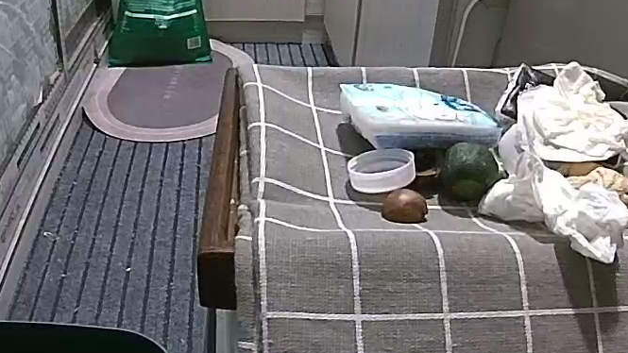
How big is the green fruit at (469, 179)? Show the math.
Physical size ≈ 2.8 cm
Opposite edges: (466, 203), (474, 144)
Apparent size = √((474 - 466)² + (203 - 144)²) = 60 px
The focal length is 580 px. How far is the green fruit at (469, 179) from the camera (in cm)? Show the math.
Distance from the camera = focal length × physical size / apparent size = 580 × 2.8 / 60 = 27.1 cm
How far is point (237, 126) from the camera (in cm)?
29.0
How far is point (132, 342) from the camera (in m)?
0.402
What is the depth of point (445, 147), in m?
0.271
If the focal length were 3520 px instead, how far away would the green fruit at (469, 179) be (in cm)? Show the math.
Distance from the camera = focal length × physical size / apparent size = 3520 × 2.8 / 60 = 164.3 cm
